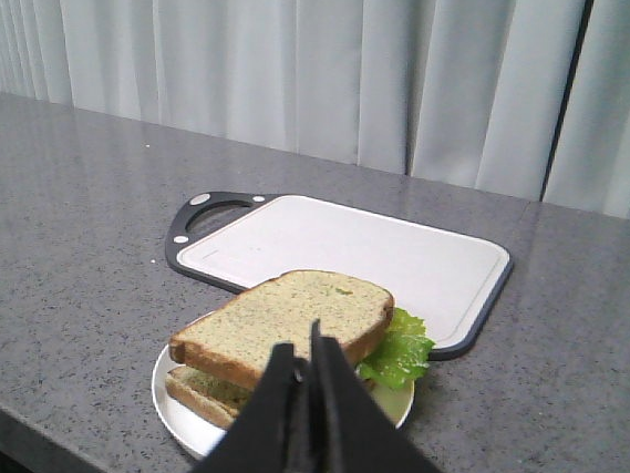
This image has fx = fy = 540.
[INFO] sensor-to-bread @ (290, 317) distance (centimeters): 38
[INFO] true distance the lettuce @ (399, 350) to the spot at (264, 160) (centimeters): 57
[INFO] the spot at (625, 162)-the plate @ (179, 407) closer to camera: plate @ (179, 407)
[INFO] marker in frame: No
